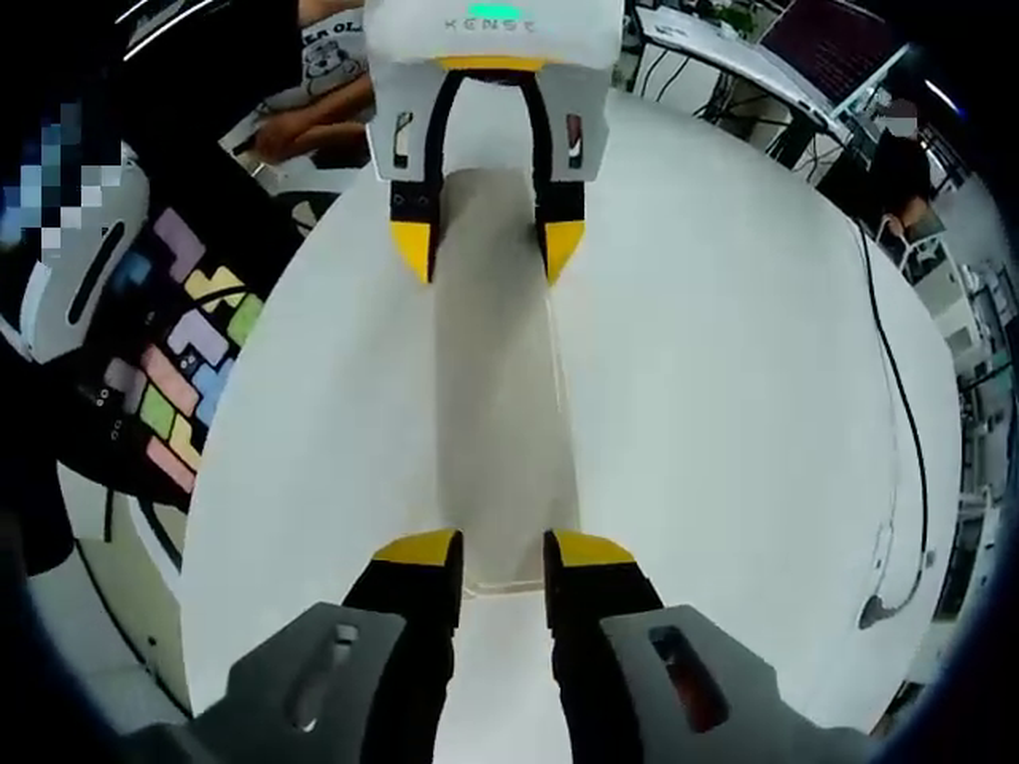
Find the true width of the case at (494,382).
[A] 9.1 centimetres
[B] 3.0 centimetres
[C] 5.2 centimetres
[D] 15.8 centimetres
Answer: C
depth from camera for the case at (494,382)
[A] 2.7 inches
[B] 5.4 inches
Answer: B
